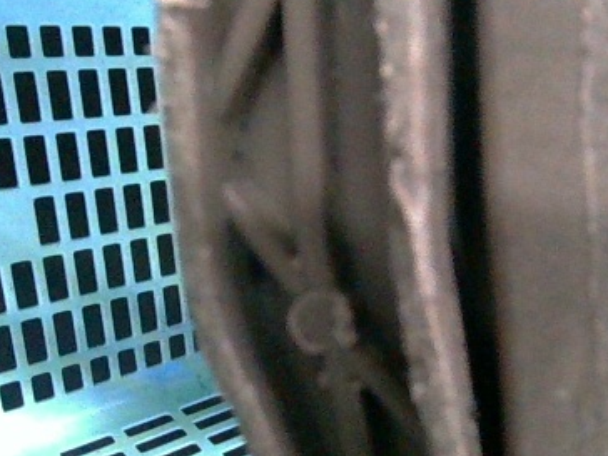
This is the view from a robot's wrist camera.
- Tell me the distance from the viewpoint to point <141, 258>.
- 328 mm
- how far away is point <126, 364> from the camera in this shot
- 330 mm
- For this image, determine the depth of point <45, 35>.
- 285 mm
